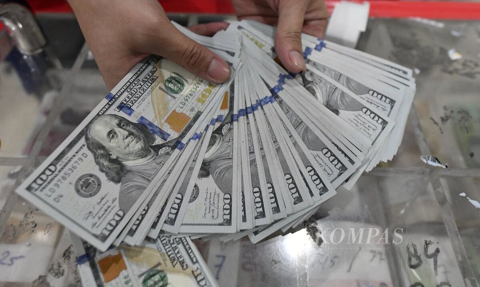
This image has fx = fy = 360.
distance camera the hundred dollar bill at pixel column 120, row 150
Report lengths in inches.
Approximately 9.1 inches.
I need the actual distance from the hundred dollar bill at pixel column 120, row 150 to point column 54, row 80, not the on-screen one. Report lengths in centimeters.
Looks like 11.9 centimeters.
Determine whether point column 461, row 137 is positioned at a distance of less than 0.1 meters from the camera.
No
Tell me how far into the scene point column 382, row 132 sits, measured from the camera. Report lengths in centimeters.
About 25.0 centimeters.
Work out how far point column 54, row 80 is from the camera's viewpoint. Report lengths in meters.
Its depth is about 0.300 meters.
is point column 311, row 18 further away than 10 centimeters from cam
Yes
